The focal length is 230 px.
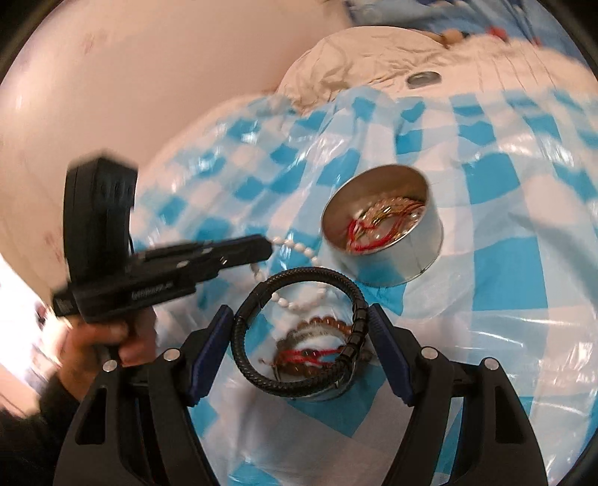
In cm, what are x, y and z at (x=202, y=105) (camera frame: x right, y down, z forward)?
(-34.0, -50.0, 62.8)

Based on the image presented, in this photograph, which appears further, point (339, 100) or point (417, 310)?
point (339, 100)

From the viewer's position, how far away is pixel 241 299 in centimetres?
24.1

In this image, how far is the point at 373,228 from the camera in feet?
0.686

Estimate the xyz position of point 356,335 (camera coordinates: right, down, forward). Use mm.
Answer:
(27, 40, 101)

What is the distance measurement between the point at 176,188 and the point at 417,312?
42.7cm

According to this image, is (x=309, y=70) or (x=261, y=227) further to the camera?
(x=309, y=70)

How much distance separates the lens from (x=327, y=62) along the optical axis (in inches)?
22.46

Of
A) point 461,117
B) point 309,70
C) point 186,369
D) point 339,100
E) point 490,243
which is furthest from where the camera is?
point 309,70

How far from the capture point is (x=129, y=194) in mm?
150

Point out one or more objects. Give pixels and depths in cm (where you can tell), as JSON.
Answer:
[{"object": "black braided bangle", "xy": [245, 359]}, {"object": "white bead bracelet", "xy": [299, 253]}, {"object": "tin", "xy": [430, 254], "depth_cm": 15.5}]

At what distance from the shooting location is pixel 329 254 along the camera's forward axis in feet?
0.749

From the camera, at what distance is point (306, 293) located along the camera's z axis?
8.37 inches

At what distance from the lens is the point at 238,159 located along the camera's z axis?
15.92 inches

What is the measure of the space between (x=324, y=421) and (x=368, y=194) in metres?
0.202

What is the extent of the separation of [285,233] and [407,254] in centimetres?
14.9

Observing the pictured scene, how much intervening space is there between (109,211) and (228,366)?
0.152 metres

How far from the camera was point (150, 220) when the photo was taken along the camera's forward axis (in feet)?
1.174
